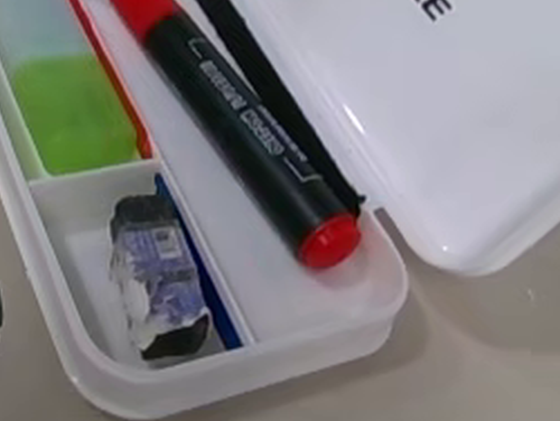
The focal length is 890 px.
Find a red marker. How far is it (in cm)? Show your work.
Location: (272, 166)
Endpoints: (206, 133), (254, 96)
Apparent size = √((254 − 206)² + (133 − 96)²) = 61 px
True size ≈ 1.7 cm
Depth = focal length × true size / apparent size = 890 × 1.7 / 61 = 24.8 cm
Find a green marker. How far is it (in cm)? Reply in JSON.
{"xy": [77, 122], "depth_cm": 23.4}
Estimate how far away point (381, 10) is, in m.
0.247
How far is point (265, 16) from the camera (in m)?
0.273
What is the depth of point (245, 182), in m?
0.242
